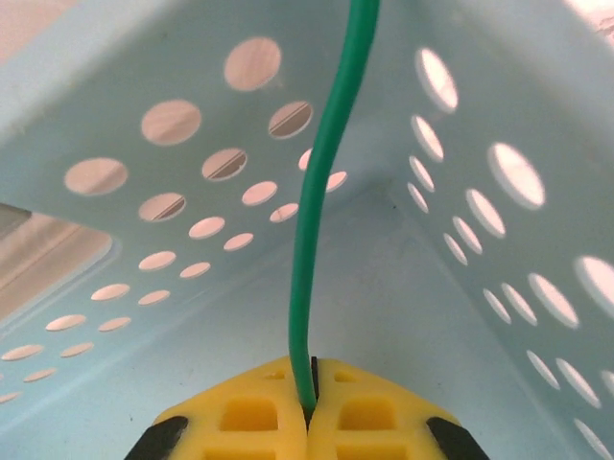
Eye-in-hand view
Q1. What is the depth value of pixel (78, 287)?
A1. It's about 9.8 cm away.

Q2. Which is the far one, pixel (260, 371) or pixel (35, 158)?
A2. The more distant is pixel (260, 371).

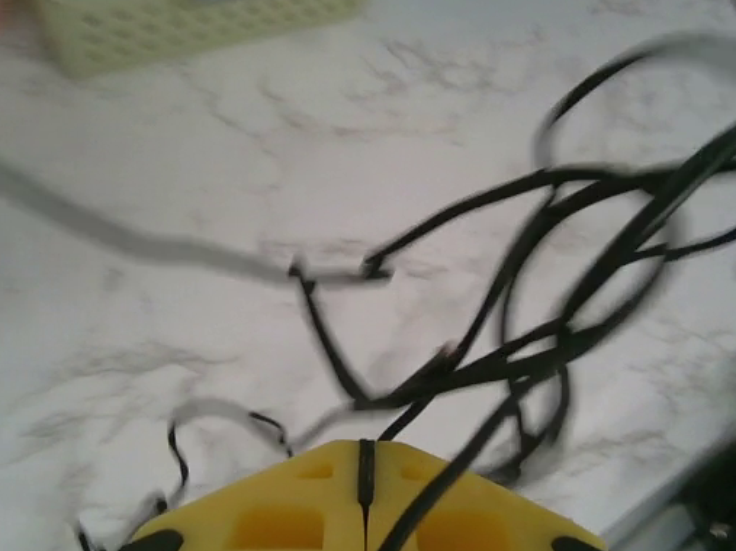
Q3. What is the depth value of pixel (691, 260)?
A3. It's about 46.9 cm away.

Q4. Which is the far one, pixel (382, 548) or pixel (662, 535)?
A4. The more distant is pixel (662, 535).

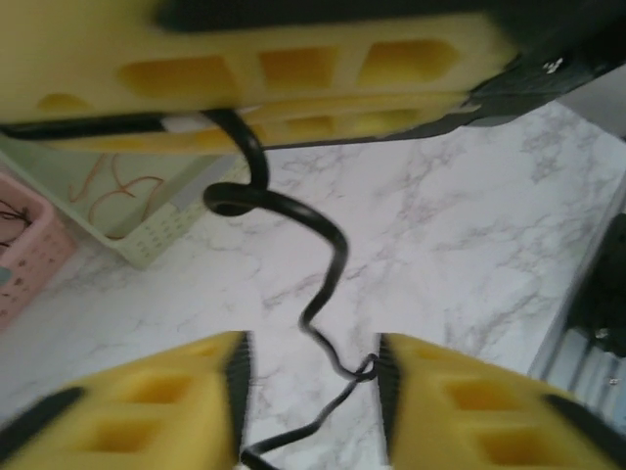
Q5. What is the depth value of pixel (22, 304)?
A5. It's about 36.8 cm away.

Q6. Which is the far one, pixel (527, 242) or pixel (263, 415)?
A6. The more distant is pixel (527, 242).

